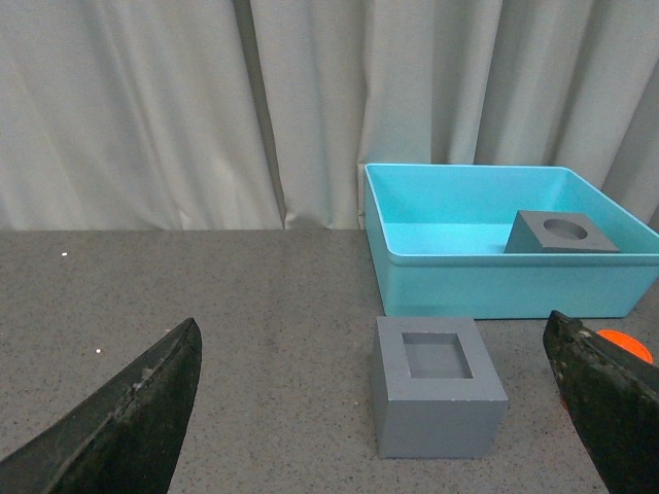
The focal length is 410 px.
**Question:** If I'm looking through this camera, how far away is point (590, 97)?
**Answer:** 56.0 centimeters.

**Question:** Determine whether point (541, 126) or point (77, 391) is closer to the camera.
**Answer:** Point (77, 391).

**Question:** I'm checking: point (399, 79) further than 24 centimeters from the camera? Yes or no?
**Answer:** Yes.

**Question:** Which is further into the scene, point (79, 458) or point (442, 340)?
**Answer:** Point (442, 340).

**Question:** What's the depth to point (563, 87)?
**Answer:** 56.7 centimeters.

**Question:** Measure point (563, 87) to point (79, 458), straight line.
**Answer:** 67.6 centimeters.

**Question:** How far are point (541, 126) and point (442, 340) from each other?
**Answer:** 40.2 centimeters.

